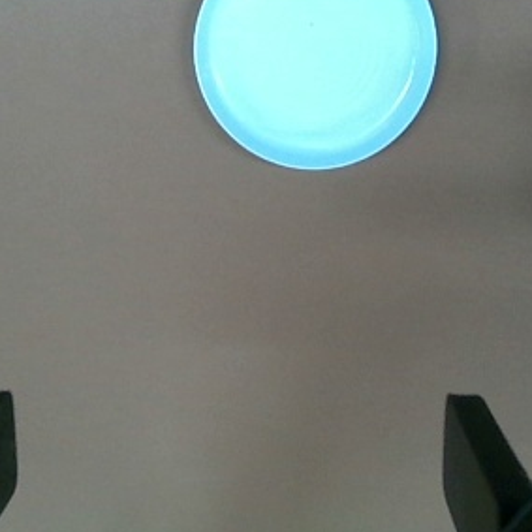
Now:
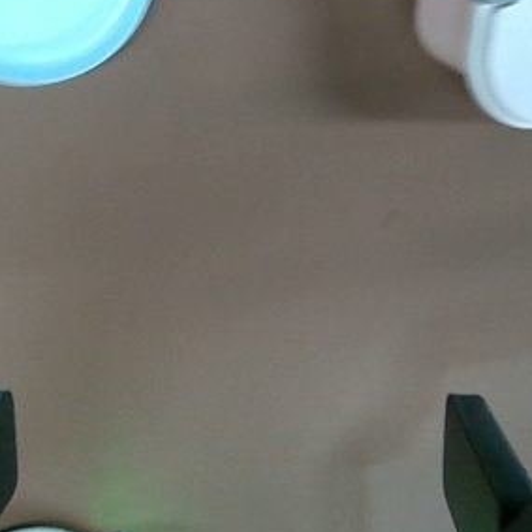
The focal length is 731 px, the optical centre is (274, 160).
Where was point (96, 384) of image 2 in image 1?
[318, 473]
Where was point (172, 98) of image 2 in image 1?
[433, 197]
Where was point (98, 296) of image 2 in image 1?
[334, 383]
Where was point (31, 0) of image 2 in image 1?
[314, 91]
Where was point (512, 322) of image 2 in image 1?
out of view
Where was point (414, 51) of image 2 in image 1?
out of view
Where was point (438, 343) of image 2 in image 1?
out of view
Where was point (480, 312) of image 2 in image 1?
out of view
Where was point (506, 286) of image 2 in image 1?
out of view
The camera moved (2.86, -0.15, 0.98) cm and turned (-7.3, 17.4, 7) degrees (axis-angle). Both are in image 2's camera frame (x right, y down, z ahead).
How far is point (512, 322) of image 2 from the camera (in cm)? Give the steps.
Match in image 1: out of view, so can't triangulate
Depth ≈ 78.7 cm
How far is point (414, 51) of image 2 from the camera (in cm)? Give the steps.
Match in image 1: out of view, so can't triangulate
Depth ≈ 64.8 cm
